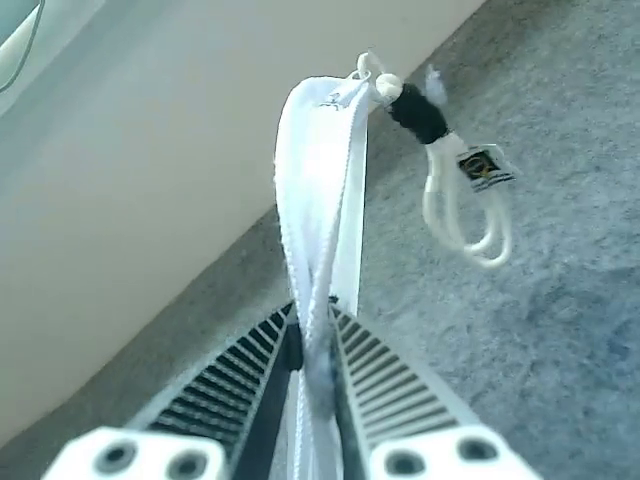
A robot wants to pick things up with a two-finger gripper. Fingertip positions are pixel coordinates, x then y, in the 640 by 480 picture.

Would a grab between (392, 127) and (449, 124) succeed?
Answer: Yes

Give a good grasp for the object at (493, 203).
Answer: [[385, 150], [444, 94]]

